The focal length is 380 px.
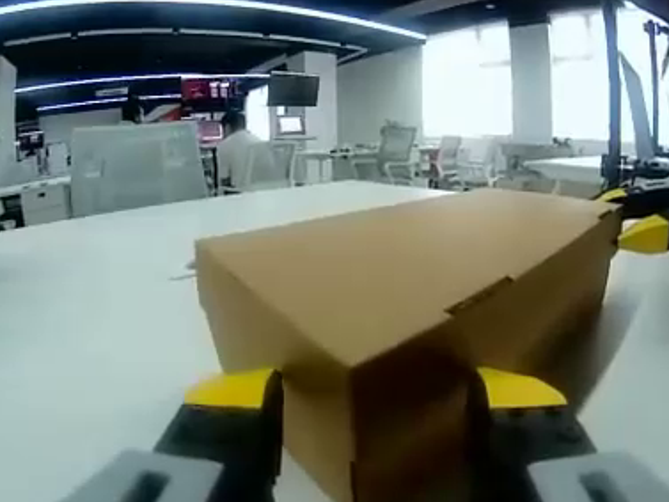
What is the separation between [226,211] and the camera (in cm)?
80.3

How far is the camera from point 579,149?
3.65 metres

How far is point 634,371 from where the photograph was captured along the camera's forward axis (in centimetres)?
18.5

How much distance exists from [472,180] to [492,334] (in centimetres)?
426.1

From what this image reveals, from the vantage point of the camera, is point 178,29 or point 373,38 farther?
point 373,38

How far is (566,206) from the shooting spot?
10.24 inches

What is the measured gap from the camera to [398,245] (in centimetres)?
18.7

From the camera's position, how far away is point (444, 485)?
0.14 metres

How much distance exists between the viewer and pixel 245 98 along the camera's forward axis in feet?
10.76

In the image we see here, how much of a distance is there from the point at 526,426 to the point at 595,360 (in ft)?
0.65

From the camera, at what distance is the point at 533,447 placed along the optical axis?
6.4 cm

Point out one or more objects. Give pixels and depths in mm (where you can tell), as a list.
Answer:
- closed brown shoe box [394, 295]: 132 mm
- white table [4, 330]

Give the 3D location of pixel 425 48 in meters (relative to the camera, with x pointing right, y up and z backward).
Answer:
(1.309, 2.979, -4.827)

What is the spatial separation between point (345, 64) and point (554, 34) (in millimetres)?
3490

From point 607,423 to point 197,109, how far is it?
352.4 cm

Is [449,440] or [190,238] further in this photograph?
[190,238]

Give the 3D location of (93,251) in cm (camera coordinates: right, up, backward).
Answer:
(-39.9, -1.1, -52.3)

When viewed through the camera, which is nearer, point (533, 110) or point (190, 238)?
point (190, 238)
